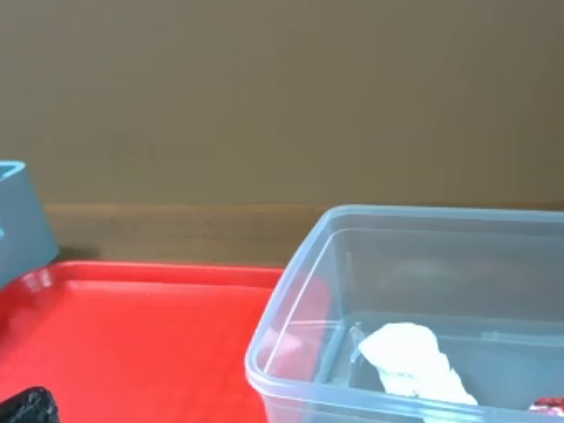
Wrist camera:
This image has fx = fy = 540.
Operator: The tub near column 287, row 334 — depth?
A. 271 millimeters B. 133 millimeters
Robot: A.
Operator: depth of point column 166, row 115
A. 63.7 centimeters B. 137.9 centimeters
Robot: A.
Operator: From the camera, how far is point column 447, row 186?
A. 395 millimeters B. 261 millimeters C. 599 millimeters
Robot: C.
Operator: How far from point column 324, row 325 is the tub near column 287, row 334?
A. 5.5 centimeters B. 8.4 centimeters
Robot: B.
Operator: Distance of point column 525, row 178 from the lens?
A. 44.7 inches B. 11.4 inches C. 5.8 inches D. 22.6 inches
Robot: D.
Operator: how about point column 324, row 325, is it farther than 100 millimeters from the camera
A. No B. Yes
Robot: B.
